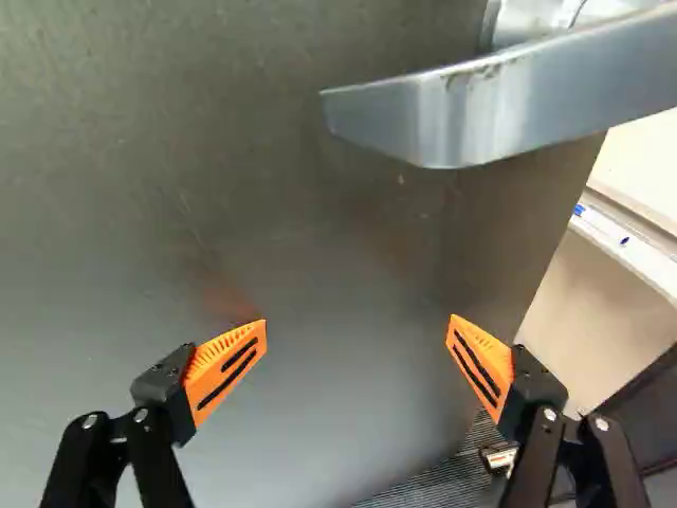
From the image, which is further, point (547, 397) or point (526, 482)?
point (547, 397)

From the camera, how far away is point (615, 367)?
639 millimetres

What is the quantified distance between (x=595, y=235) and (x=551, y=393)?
1.665ft

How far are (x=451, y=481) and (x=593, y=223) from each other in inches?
30.62

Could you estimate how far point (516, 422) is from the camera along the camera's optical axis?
0.11 meters

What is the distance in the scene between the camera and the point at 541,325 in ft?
2.86

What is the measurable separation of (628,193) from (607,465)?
575 millimetres

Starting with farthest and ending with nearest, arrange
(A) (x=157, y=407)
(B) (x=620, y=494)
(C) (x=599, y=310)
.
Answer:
(C) (x=599, y=310) > (A) (x=157, y=407) > (B) (x=620, y=494)

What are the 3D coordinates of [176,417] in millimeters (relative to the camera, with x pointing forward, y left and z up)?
(104, 72, -64)

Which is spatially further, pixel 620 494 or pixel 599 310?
pixel 599 310

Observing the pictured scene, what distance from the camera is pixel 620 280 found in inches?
23.25

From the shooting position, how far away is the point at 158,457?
0.08 meters

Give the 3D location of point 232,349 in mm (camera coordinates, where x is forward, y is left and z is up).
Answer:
(146, 68, -49)

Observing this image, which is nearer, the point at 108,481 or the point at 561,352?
the point at 108,481

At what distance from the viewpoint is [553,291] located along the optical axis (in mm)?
801

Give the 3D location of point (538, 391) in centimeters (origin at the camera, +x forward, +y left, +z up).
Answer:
(11.3, -8.8, -5.8)

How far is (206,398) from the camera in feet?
0.41

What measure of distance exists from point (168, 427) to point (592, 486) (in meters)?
0.16

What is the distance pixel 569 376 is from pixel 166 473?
3.518 ft

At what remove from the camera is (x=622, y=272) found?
0.58 metres

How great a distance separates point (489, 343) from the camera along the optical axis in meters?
0.14

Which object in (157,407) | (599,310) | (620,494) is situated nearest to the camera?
(620,494)

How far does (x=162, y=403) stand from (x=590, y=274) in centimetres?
92.5
